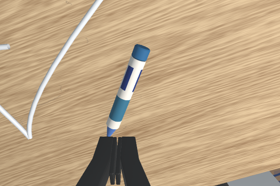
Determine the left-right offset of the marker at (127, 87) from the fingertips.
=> right by 0.5cm
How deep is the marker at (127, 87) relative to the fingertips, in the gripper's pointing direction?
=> 6.3cm
